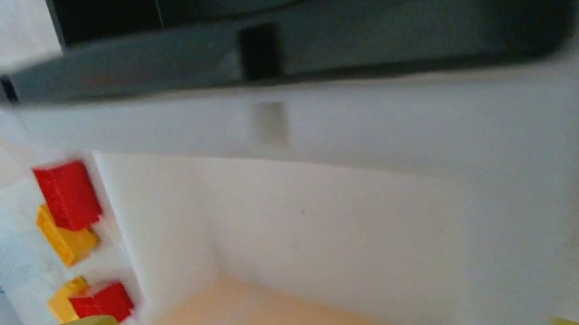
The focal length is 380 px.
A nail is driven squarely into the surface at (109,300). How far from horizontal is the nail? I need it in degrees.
7
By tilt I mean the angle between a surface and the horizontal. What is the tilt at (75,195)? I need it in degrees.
68
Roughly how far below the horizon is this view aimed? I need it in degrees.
48
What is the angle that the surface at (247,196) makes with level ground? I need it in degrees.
0
